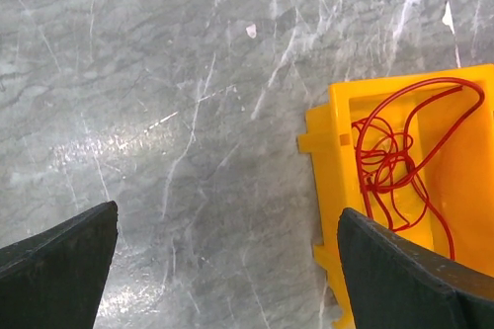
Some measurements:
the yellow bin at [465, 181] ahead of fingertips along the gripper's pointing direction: 9 centimetres
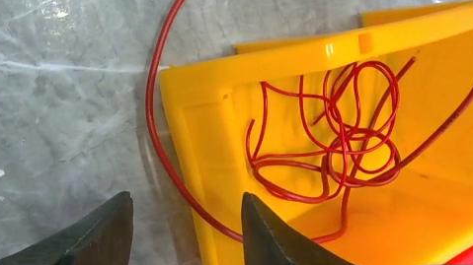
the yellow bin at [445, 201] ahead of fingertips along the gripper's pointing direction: 4 centimetres
